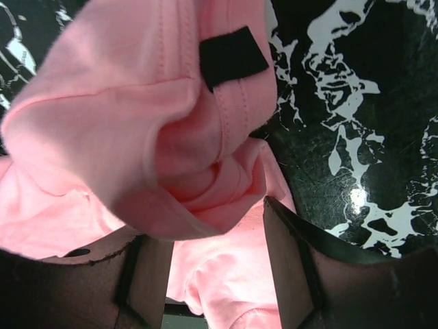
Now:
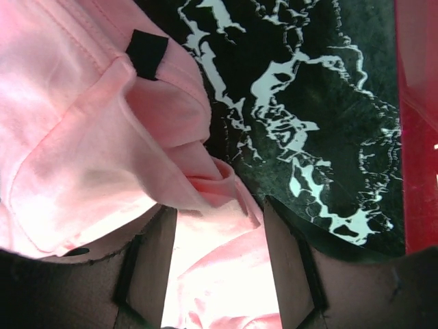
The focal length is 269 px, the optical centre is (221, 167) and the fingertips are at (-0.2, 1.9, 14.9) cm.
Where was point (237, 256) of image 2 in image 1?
[253, 231]
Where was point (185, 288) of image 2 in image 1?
[189, 258]
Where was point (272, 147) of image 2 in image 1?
[318, 109]
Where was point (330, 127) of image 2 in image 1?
[394, 92]
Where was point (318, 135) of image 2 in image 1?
[377, 100]
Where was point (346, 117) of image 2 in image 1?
[419, 81]
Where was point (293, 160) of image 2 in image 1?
[340, 128]
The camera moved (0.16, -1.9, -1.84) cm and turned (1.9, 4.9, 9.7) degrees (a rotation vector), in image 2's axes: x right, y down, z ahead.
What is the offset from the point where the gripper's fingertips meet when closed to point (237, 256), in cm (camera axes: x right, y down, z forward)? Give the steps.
In image 1: (253, 231)
Lens distortion: small
Corrected for the turn = (253, 231) rotated by (-1.9, -4.9, -9.7) degrees = (241, 236)
Shift in y = 236 - 256 = -20 px
Pixels from centre = 236 - 167 = 69 px
Depth = (focal length * move down - pixels from centre * move ahead) / shift = (269 * (-1.9) - 69 * (-1.84)) / (-20) = (-511.1 - (-126.96)) / (-20) = -384.14 / (-20) = 19.2 cm
Right of the camera = (x - centre x) * depth / focal length = (237 - 221) * 19.2 / 269 = 1.1 cm
Down from the camera = (y - centre y) * depth / focal length = (256 - 167) * 19.2 / 269 = 6.4 cm
Offset = (right, down, depth) - fingertips = (1.1, 6.4, 19.2) - (-0.2, 1.9, 14.9) = (1.3, 4.5, 4.3) cm
Is that point where the fingertips would close? no
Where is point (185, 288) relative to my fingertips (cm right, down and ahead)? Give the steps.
In image 1: (189, 258)
Lens distortion: small, but there's too little parallax to triangulate reliably
Depth by eye ≈ 23.9 cm
Right of the camera ≈ -3.3 cm
Down from the camera ≈ 10.9 cm
Offset = (right, down, depth) - fingertips = (-3.3, 10.9, 23.9) - (-0.2, 1.9, 14.9) = (-3.1, 9.0, 9.0) cm
Is that point where the fingertips would close? no
